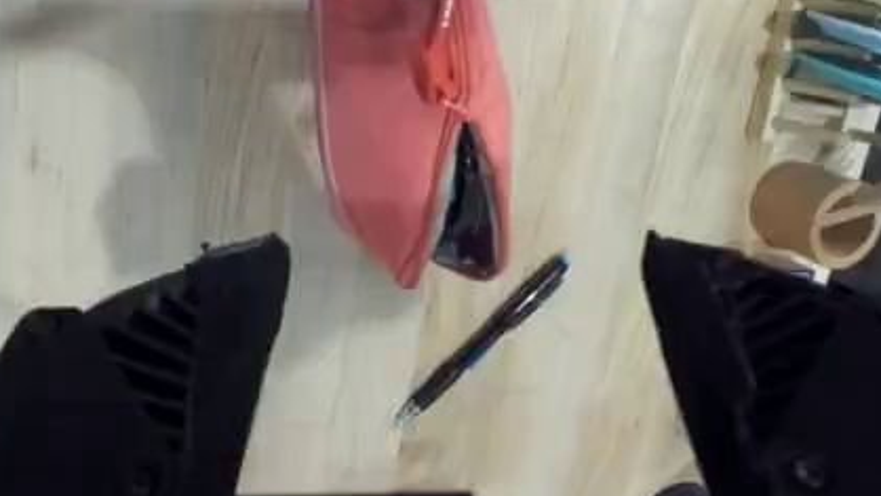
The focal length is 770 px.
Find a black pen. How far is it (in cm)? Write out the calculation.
Position in the image: (481, 338)
Edge pixels: (400, 425), (568, 256)
Size in the image = √((568 − 400)² + (425 − 256)²) = 238 px
True size ≈ 14.8 cm
Distance from the camera = focal length × true size / size in the image = 770 × 14.8 / 238 = 47.9 cm
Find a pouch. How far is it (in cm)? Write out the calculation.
Position in the image: (401, 93)
Edge pixels: (314, 68), (499, 57)
Size in the image = √((499 − 314)² + (68 − 57)²) = 185 px
True size ≈ 9.2 cm
Distance from the camera = focal length × true size / size in the image = 770 × 9.2 / 185 = 38.3 cm
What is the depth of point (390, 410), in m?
0.476
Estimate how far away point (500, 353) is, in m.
0.493
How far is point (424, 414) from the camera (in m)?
0.486
